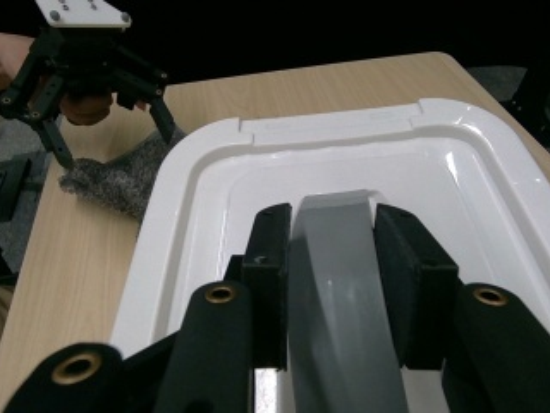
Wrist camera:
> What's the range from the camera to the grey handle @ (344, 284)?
~8.2cm
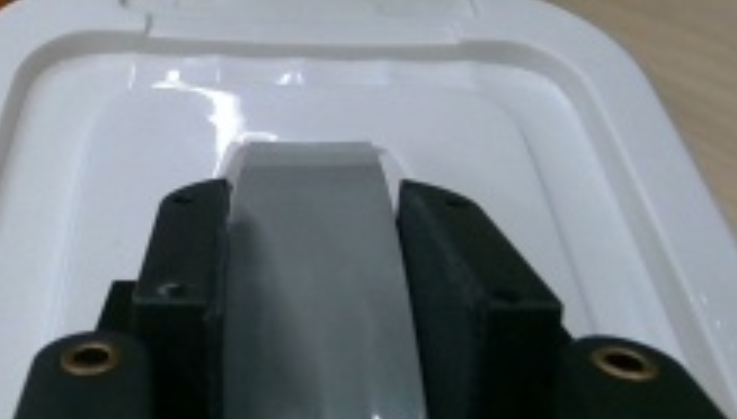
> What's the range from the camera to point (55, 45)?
~16.7cm
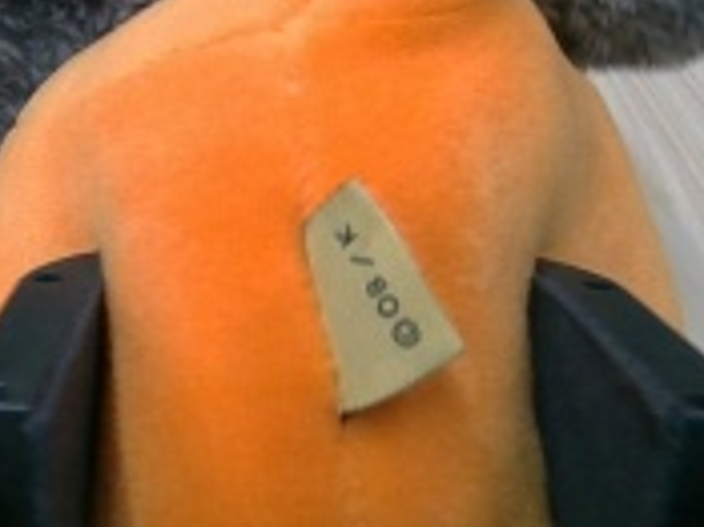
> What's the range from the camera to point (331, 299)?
~8.4cm
